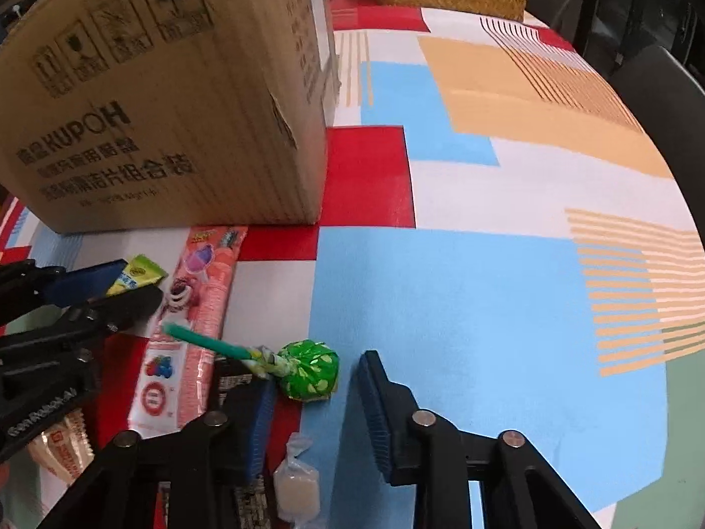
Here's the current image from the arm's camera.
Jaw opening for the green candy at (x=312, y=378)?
18 mm
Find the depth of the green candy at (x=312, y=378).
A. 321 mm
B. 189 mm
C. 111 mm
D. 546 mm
C
